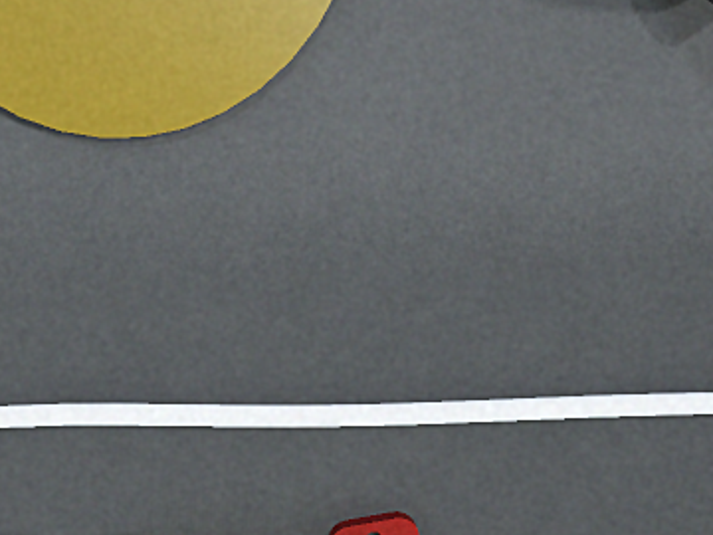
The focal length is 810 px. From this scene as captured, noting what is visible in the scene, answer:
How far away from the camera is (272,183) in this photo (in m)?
0.187

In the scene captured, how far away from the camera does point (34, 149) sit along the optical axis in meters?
0.177

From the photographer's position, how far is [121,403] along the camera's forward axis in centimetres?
19.1

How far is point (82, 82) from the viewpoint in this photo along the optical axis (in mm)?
173

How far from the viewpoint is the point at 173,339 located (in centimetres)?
19.0

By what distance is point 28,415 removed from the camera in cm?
18.3

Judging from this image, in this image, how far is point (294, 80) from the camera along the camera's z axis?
184 millimetres

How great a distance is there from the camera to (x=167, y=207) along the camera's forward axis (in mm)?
184
